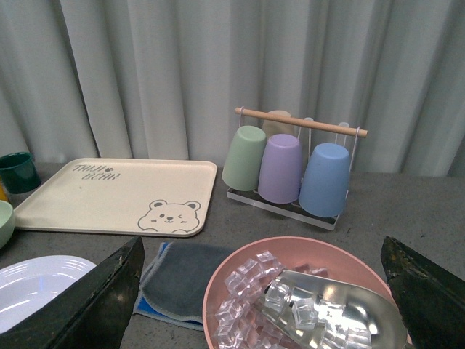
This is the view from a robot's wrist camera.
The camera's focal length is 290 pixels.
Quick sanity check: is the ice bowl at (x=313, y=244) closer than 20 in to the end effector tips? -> Yes.
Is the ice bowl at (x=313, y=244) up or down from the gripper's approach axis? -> Down.
